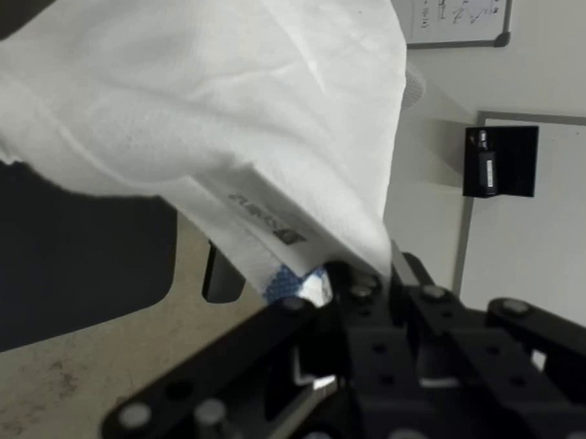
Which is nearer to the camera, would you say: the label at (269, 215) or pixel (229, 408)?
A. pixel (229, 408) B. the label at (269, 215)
A
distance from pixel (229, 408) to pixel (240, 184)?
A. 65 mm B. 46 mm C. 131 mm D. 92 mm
A
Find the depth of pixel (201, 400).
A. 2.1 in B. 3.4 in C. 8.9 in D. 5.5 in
B
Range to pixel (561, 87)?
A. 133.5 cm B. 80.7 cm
A
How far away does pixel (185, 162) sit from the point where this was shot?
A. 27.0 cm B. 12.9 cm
B
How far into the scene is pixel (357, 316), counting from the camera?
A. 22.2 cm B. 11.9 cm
B
